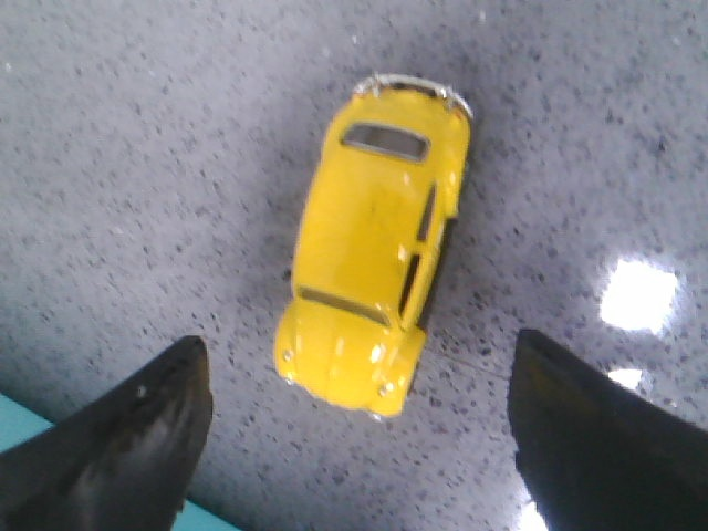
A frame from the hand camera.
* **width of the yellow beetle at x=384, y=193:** 0.043 m
